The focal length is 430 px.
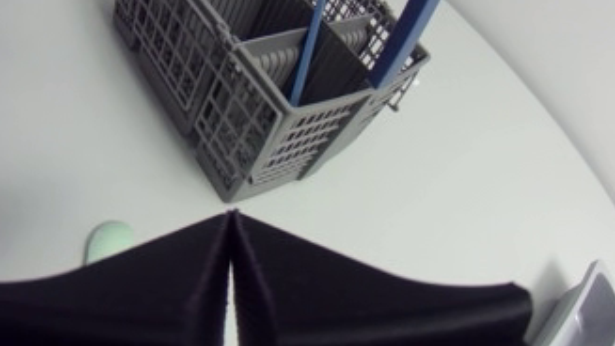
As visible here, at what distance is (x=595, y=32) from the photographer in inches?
20.99

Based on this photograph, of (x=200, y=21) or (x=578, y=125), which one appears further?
(x=578, y=125)

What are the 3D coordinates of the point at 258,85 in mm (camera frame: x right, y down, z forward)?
(-26, -46, 223)

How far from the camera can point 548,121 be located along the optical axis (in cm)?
60.9

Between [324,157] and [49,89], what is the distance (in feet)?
0.725

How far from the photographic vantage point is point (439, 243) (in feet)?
1.238

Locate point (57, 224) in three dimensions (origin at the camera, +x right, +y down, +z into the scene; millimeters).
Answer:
(-159, 39, 243)

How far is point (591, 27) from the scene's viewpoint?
1.750ft

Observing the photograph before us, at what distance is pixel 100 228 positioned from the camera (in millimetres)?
255

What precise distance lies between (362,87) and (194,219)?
144 mm

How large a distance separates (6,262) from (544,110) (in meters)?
0.724

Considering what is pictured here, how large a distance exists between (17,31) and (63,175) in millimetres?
154

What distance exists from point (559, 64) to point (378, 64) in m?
0.527

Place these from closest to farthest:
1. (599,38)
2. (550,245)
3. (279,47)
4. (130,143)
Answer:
(279,47) < (130,143) < (550,245) < (599,38)

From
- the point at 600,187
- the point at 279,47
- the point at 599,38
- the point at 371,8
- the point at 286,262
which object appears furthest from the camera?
the point at 600,187

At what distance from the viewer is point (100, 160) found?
278 millimetres

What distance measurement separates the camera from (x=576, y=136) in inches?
24.59

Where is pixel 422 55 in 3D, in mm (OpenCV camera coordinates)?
(88, -85, 306)

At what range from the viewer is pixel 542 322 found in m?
0.385

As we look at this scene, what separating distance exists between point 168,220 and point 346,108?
0.463 feet

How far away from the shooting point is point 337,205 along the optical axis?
0.350 m

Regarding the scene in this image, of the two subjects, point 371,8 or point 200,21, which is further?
point 371,8
